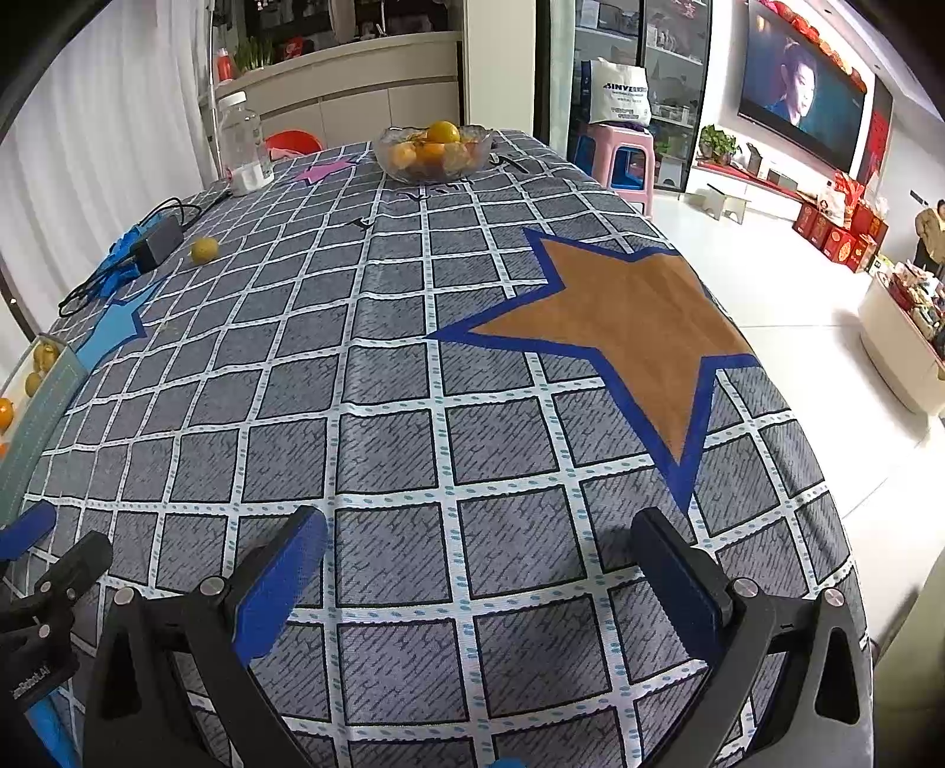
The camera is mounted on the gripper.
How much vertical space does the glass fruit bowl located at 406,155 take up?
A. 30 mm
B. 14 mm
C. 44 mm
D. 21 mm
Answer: C.
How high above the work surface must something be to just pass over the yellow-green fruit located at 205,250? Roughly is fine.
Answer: 19 mm
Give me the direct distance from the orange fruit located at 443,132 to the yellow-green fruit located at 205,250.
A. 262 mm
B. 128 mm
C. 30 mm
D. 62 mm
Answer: A.
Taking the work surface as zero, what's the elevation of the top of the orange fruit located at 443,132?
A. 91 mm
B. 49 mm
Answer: B.
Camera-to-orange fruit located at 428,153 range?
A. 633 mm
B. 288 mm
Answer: B.
